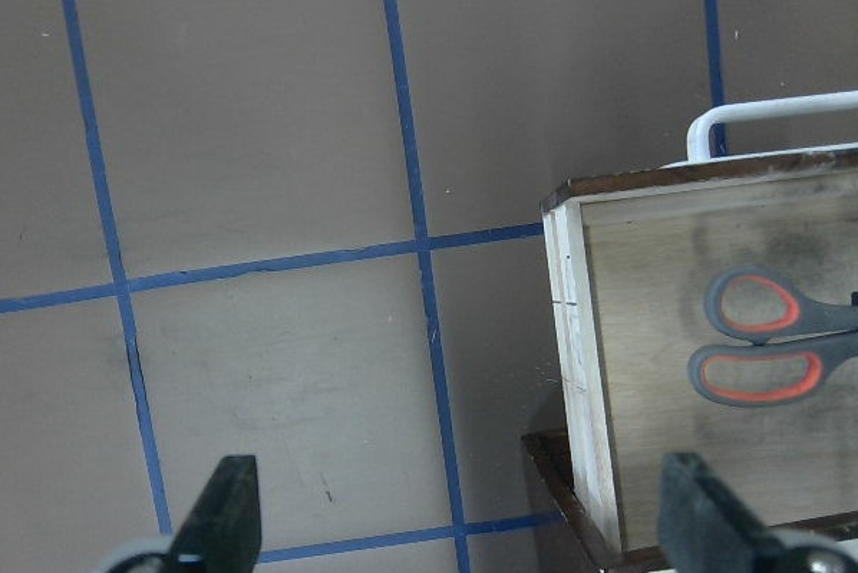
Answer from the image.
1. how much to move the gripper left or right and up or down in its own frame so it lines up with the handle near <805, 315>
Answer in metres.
0.227 m right, 0.024 m down.
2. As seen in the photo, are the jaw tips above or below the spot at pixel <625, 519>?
Above.
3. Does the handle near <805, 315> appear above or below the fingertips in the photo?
Above.
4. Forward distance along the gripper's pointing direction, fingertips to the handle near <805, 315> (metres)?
0.260 m.
